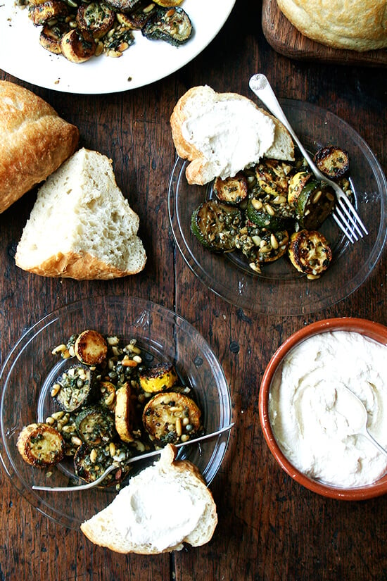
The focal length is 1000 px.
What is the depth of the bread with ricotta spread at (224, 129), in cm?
89.5
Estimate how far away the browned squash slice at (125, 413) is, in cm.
88.6
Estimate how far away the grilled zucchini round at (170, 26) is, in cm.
89.5
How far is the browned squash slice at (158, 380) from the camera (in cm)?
89.9
